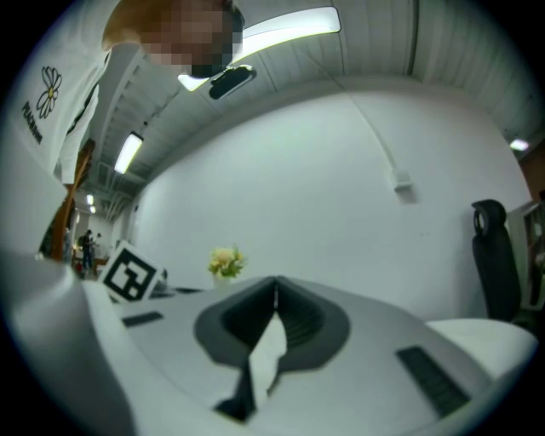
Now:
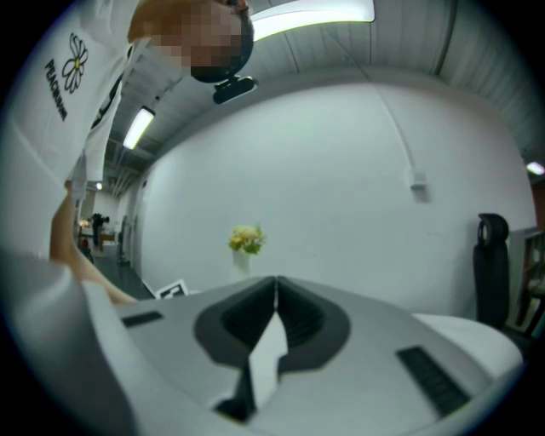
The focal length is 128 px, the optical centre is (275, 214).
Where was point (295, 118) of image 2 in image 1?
[274, 136]
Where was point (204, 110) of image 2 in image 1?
[191, 134]
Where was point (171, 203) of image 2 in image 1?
[161, 225]
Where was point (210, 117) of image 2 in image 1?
[197, 139]
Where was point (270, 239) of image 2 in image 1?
[252, 259]
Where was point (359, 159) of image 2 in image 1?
[339, 169]
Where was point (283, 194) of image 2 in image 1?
[266, 212]
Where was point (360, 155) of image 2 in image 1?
[340, 164]
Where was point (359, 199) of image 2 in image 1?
[343, 209]
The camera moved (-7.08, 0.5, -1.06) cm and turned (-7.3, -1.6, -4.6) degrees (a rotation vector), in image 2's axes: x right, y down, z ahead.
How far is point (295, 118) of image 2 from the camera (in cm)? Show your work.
Same point in image 1: (274, 136)
Lens distortion: too large to triangulate
Depth ≈ 74.8 cm
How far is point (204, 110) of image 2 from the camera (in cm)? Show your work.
Same point in image 1: (191, 134)
Lens distortion: too large to triangulate
Depth ≈ 137.0 cm
